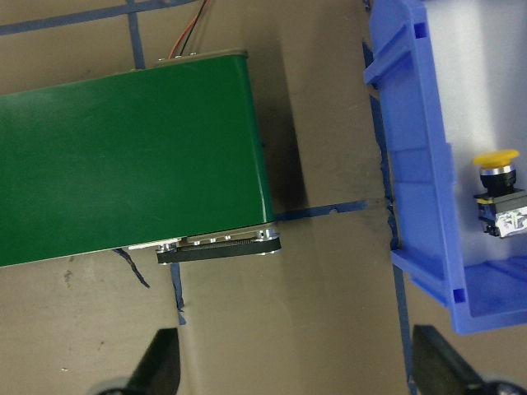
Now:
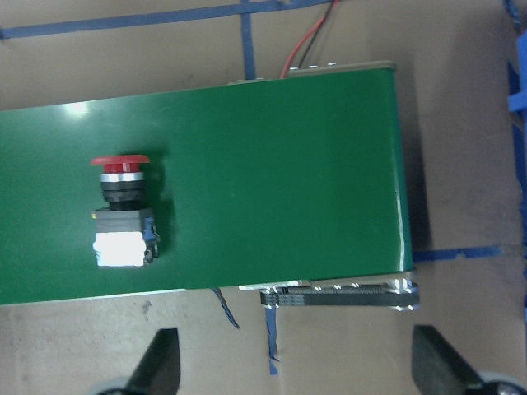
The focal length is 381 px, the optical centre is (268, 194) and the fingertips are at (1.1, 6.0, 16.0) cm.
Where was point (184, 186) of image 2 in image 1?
[83, 161]
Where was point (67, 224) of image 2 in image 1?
out of view
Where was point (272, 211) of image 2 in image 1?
[153, 180]
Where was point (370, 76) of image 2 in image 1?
[224, 62]
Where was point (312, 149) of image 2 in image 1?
[182, 125]
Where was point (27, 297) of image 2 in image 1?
out of view
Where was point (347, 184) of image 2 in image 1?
[213, 153]
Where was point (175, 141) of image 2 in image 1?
[73, 124]
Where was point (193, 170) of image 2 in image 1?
[89, 148]
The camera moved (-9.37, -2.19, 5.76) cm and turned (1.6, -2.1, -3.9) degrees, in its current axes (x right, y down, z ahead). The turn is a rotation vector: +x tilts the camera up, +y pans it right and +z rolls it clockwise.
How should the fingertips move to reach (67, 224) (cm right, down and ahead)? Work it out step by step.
In image 1: out of view, so can't triangulate
Estimated depth ≈ 29.5 cm
Right of the camera = (x - centre x) × depth / focal length = (67 - 268) × 29.5 / 381 = -15.6 cm
Down from the camera = (y - centre y) × depth / focal length = (224 - 194) × 29.5 / 381 = 2.3 cm
From the fingertips = (right, down, depth) - fingertips = (-15.6, 2.3, 29.5) - (1.1, 6.0, 16.0) = (-16.7, -3.7, 13.5) cm
Between the fingers? no
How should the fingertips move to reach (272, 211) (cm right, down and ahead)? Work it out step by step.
In image 1: (153, 180)
Lens distortion: small
Corrected for the turn = (153, 180) rotated by (-1.6, 2.1, 3.9) degrees = (169, 183)
Disparity in x = 169 - 272 = -103 px
Pixels from centre = 169 - 268 = -99 px
Depth = (focal length × move right - pixels from centre × move ahead) / disparity = (381 × (-9.37) - (-99) × 5.76) / (-103) = (-3569.97 - (-570.24)) / (-103) = -2999.73 / (-103) = 29.1 cm
Right of the camera = (x - centre x) × depth / focal length = (272 - 268) × 29.1 / 381 = 0.3 cm
Down from the camera = (y - centre y) × depth / focal length = (211 - 194) × 29.1 / 381 = 1.3 cm
From the fingertips = (right, down, depth) - fingertips = (0.3, 1.3, 29.1) - (1.1, 6.0, 16.0) = (-0.8, -4.7, 13.1) cm
Between the fingers? no
